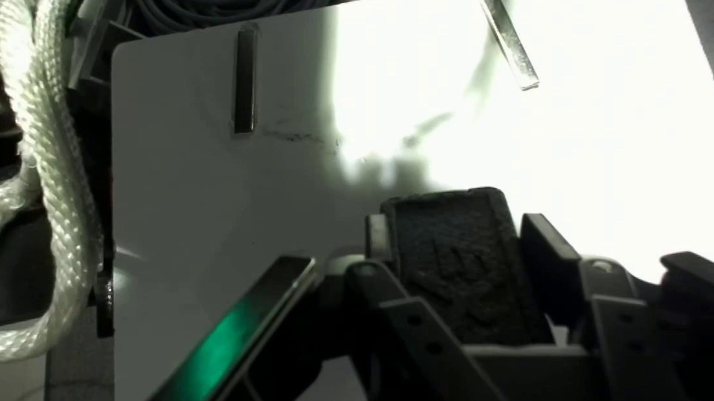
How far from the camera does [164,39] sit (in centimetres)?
26.6

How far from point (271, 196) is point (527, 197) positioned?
0.123m

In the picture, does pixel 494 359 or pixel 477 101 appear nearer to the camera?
pixel 494 359

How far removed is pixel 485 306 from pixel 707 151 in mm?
152

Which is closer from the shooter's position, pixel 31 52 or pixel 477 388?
pixel 477 388

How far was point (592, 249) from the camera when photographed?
0.208 meters

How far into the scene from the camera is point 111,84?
0.280 metres

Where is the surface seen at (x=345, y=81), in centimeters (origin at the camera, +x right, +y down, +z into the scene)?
(-0.6, -6.2, 24.7)

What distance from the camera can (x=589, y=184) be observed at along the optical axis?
0.707 feet

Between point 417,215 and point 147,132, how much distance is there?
16.6 cm

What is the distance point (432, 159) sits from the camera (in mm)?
229

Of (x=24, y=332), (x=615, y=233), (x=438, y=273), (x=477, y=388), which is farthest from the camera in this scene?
(x=24, y=332)

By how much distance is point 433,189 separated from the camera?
0.225 m

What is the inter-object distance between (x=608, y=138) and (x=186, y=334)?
0.714ft

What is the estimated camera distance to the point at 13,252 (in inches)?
12.02

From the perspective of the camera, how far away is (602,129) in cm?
22.1

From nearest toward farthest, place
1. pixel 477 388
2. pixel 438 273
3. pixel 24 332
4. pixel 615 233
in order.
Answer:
pixel 477 388
pixel 438 273
pixel 615 233
pixel 24 332

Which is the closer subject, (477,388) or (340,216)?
(477,388)

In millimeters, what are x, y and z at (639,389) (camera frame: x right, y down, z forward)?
(45, 30, 74)

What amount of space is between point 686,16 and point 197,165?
10.08 inches

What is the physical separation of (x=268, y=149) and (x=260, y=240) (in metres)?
0.047

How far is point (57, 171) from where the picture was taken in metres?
0.255

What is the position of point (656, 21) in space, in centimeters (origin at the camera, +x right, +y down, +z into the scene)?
(14.9, -9.0, 23.0)
